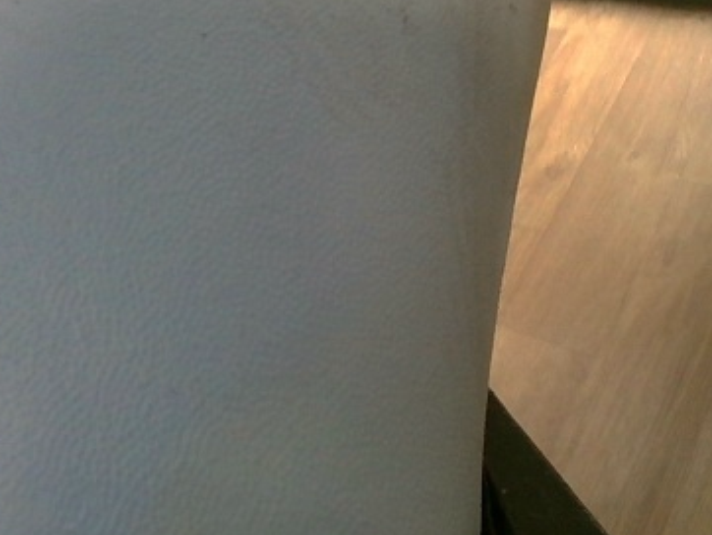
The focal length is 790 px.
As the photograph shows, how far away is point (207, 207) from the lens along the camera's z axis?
0.206 ft

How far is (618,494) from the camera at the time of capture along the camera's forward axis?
59.5cm

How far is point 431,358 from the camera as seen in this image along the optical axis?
2.75 inches

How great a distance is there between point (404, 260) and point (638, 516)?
58.3 cm

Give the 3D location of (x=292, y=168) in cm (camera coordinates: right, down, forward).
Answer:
(-0.5, -0.8, 6.4)

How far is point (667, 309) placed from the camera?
69.3 cm

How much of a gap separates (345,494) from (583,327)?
2.194 feet

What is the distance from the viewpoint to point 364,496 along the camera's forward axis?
2.66 inches

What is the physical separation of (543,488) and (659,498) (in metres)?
0.57

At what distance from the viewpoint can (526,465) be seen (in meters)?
0.08

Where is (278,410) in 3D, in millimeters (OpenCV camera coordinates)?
(-6, 12, 65)

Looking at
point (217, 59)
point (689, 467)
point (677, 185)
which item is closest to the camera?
point (217, 59)

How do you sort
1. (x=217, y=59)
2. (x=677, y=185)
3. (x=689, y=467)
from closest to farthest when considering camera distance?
(x=217, y=59), (x=689, y=467), (x=677, y=185)

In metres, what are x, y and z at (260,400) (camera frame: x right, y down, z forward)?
(-0.008, 0.011, 0.065)

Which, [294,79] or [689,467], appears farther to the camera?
[689,467]

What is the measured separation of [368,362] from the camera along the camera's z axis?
0.07 m

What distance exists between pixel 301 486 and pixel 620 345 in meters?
0.66

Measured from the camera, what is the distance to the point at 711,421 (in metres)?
0.62

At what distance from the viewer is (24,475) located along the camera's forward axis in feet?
0.20

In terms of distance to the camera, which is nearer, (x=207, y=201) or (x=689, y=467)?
(x=207, y=201)

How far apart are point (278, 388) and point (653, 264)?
722 millimetres

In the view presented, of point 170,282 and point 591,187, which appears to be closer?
point 170,282
